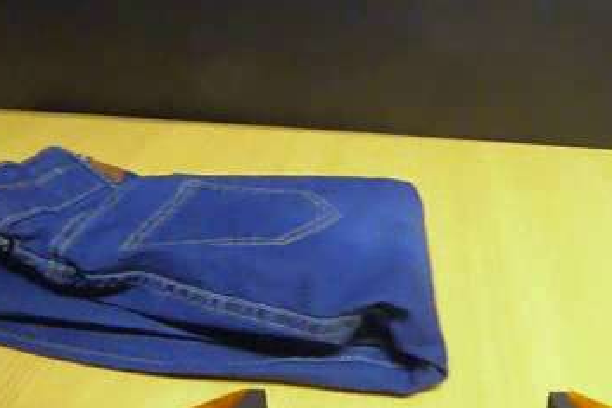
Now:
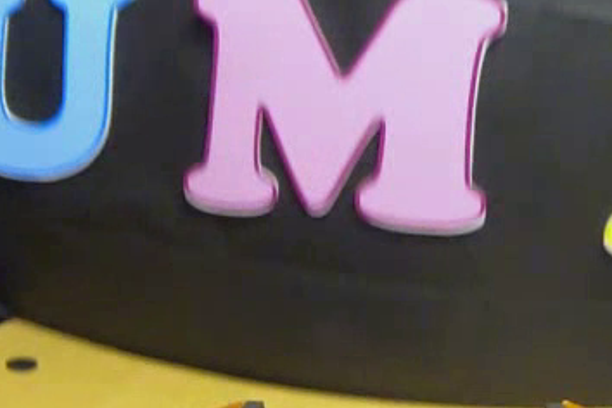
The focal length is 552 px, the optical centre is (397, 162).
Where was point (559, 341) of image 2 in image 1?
[563, 33]
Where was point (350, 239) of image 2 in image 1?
out of view
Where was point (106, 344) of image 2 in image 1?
[1, 100]
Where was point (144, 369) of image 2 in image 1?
[42, 122]
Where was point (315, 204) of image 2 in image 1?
out of view
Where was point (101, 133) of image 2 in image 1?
out of view
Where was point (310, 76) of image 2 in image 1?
out of view
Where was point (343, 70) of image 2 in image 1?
out of view
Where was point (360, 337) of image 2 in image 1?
[296, 28]
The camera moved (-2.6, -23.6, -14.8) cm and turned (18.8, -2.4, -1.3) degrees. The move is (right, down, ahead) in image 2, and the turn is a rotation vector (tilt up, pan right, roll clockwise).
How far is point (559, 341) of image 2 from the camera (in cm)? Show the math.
Same point in image 1: (563, 33)
Lens distortion: too large to triangulate
Estimated depth ≈ 67.4 cm
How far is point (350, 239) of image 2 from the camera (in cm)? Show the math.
Same point in image 1: out of view, so can't triangulate
Estimated depth ≈ 65.4 cm
